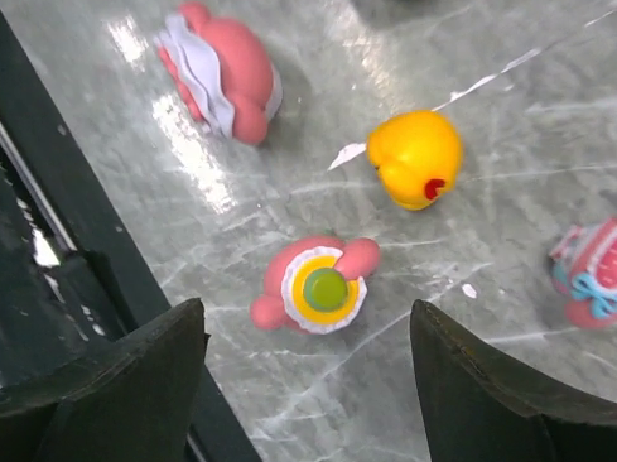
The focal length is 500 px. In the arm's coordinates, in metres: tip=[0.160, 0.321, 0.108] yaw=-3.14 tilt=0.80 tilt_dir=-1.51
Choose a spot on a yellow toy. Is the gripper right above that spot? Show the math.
Yellow toy: at (417, 147)
Spot straight below the gripper: (316, 292)
Offset right in the image ≈ 0.036 m
Offset up in the image ≈ 0.054 m
Image right, in the arm's axes = (cos(yaw), sin(yaw)) = (cos(-3.14), sin(-3.14)) = (-1.000, -0.002)
Image up, in the arm's axes = (-sin(yaw), cos(yaw)) = (0.002, -1.000)
Move = offset right × image right + offset up × image up = 0.036 × (-1.000, -0.002) + 0.054 × (0.002, -1.000) = (-0.036, -0.054) m
Goal = tip + move = (0.160, 0.321) + (-0.036, -0.054) = (0.124, 0.267) m
Length of the move = √((-0.036)² + (-0.054)²) = 0.065 m
Lined up (within 0.02 m)? 0.065 ≥ 0.02, so no
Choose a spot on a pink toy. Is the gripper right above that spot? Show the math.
Pink toy: at (217, 61)
Spot straight below the gripper: (316, 292)
Offset right in the image ≈ -0.035 m
Offset up in the image ≈ 0.084 m
Image right, in the arm's axes = (cos(yaw), sin(yaw)) = (cos(-3.14), sin(-3.14)) = (-1.000, -0.002)
Image up, in the arm's axes = (-sin(yaw), cos(yaw)) = (0.002, -1.000)
Move = offset right × image right + offset up × image up = -0.035 × (-1.000, -0.002) + 0.084 × (0.002, -1.000) = (0.035, -0.084) m
Goal = tip + move = (0.160, 0.321) + (0.035, -0.084) = (0.195, 0.237) m
Length of the move = √(0.035² + (-0.084)²) = 0.091 m
Lined up (within 0.02 m)? 0.091 ≥ 0.02, so no
